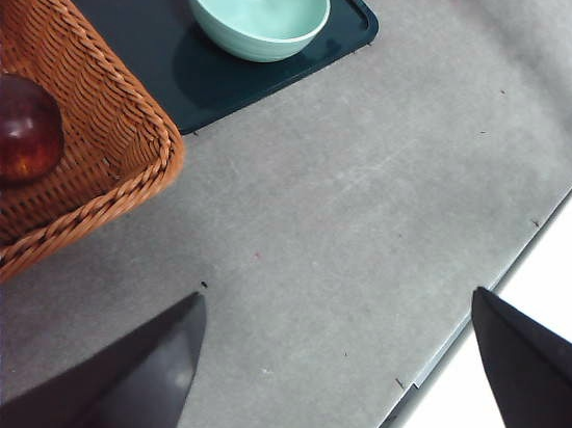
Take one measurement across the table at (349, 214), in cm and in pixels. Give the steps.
Physical size ≈ 25.5 cm
Edge pixels: (252, 106), (456, 333)
Size in the image = √((456 − 252)² + (333 − 106)²) = 305 px
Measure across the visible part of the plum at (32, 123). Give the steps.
Physical size ≈ 5.9 cm
Edge pixels: (32, 81), (32, 180)
Size in the image = 180 − 81 = 99 px
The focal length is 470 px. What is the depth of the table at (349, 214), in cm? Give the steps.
Distance = focal length × physical size ÷ size in the image = 470 × 25.5 ÷ 305 = 39.3 cm
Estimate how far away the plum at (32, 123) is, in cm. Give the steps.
Distance = focal length × physical size ÷ size in the image = 470 × 5.9 ÷ 99 = 28.0 cm
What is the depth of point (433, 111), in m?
0.486
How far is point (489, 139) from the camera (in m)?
0.498
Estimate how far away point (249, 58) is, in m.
0.402
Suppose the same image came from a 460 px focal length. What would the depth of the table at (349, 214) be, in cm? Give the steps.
Distance = focal length × physical size ÷ size in the image = 460 × 25.5 ÷ 305 = 38.5 cm
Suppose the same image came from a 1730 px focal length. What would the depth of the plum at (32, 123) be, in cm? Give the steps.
Distance = focal length × physical size ÷ size in the image = 1730 × 5.9 ÷ 99 = 103.1 cm
